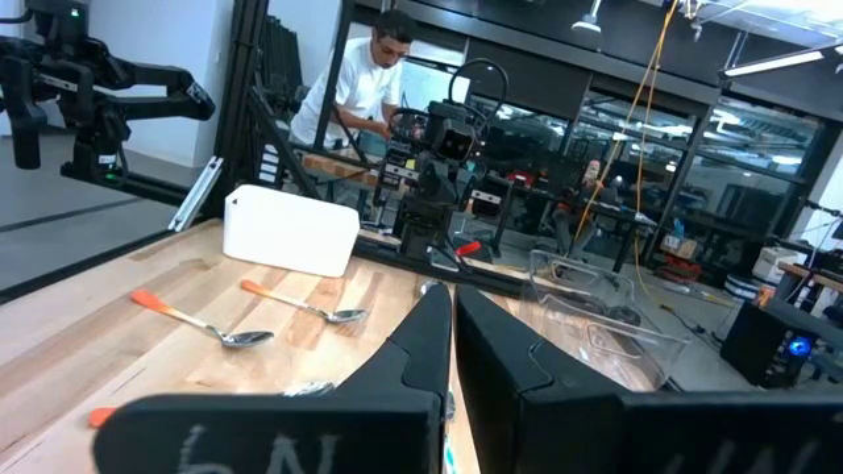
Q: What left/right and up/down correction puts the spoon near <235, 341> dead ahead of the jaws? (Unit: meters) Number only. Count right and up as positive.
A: (-0.177, -0.172)
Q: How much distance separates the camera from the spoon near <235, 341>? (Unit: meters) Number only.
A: 0.386
